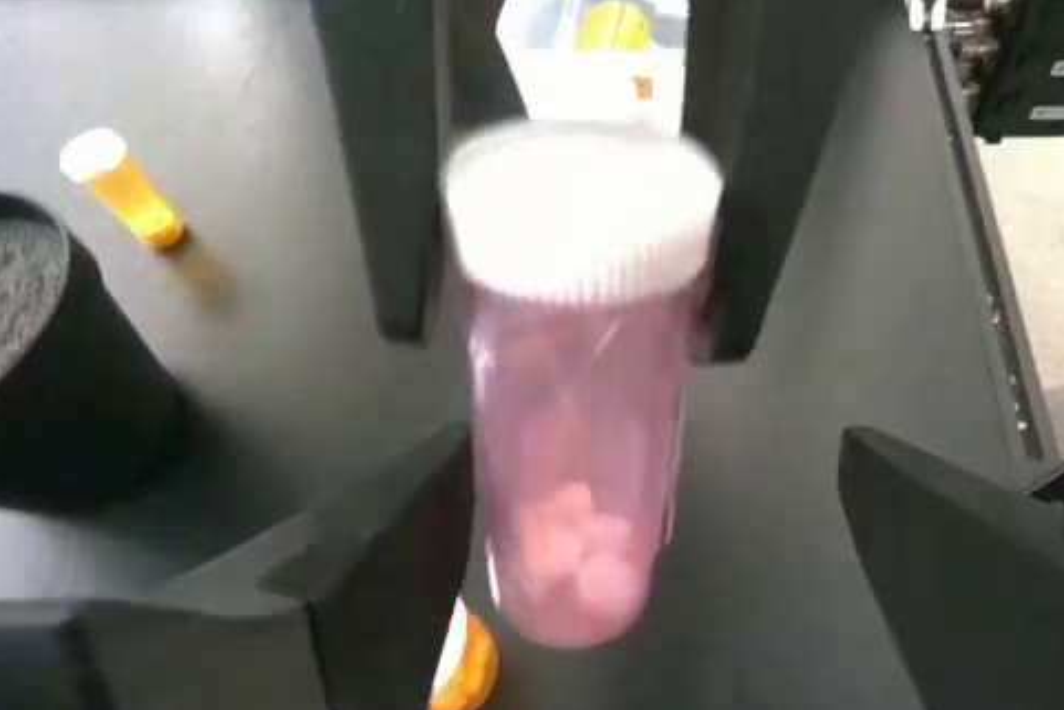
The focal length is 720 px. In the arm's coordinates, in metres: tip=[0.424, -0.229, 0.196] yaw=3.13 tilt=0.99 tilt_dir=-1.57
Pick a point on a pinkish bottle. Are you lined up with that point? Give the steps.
Pinkish bottle: pixel (582, 200)
Going straight down, the gripper lands at: (663, 454)
Error right in the image ~ -0.010 m
Error up in the image ~ 0.004 m
Image right, in the arm's axes = (cos(yaw), sin(yaw)) = (cos(3.13), sin(3.13)) = (-1.000, 0.012)
Image up, in the arm's axes = (-sin(yaw), cos(yaw)) = (-0.012, -1.000)
Move = error right * image right + error up * image up = -0.010 * (-1.000, 0.012) + 0.004 * (-0.012, -1.000) = (0.010, -0.004) m
New position = tip + move = (0.424, -0.229) + (0.010, -0.004) = (0.434, -0.233) m
Length of the move = sqrt(0.010**2 + (-0.004)**2) = 0.011 m
Lined up (within 0.02 m)? 0.011 < 0.02, so yes
